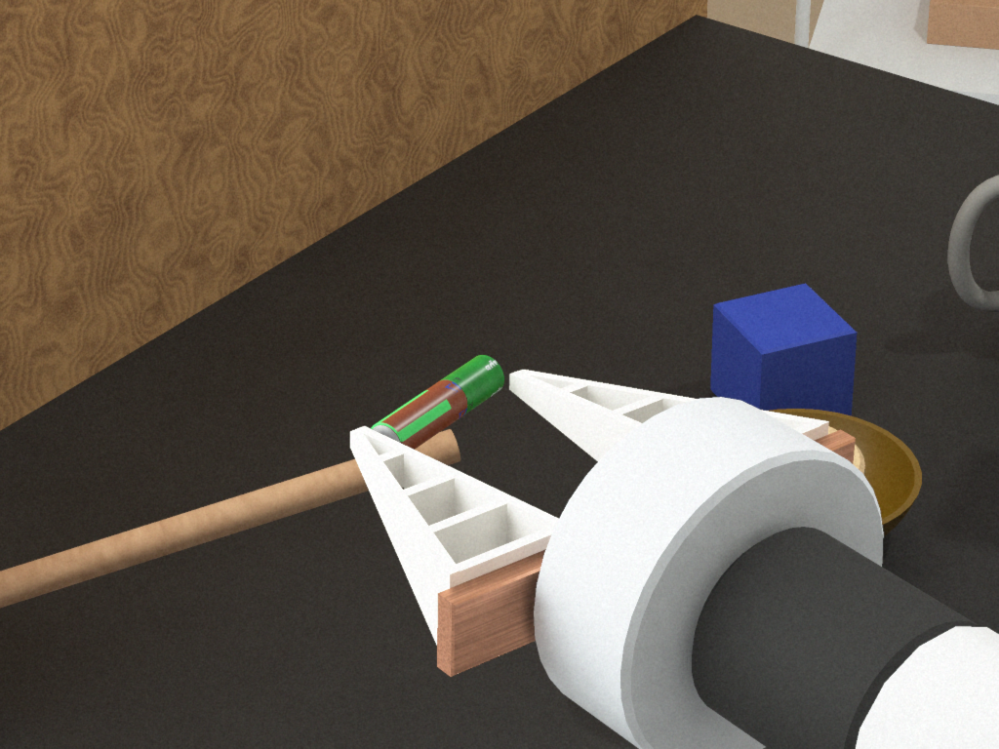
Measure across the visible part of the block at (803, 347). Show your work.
Physical span: about 6.7 cm
Endpoints: (712, 342), (855, 351)
Span in pixels = sqrt((855 - 712)^2 + (351 - 342)^2) = 143 px
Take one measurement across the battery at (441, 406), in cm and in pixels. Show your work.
Physical span: about 1.0 cm
Endpoints: (429, 388), (452, 422)
Span in pixels = sqrt((452 - 429)^2 + (422 - 388)^2) = 41 px
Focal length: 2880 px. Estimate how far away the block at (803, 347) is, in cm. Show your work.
Distance from the camera = focal length * physical span / span in pixels = 2880 * 6.7 / 143 = 134.9 cm
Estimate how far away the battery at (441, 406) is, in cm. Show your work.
Distance from the camera = focal length * physical span / span in pixels = 2880 * 1.0 / 41 = 70.2 cm
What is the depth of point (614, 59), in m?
1.660
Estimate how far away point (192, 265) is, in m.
1.408
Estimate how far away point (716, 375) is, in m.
1.346
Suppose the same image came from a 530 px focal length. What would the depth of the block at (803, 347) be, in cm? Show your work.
Distance from the camera = focal length * physical span / span in pixels = 530 * 6.7 / 143 = 24.8 cm
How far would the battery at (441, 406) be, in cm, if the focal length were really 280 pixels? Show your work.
Distance from the camera = focal length * physical span / span in pixels = 280 * 1.0 / 41 = 6.8 cm
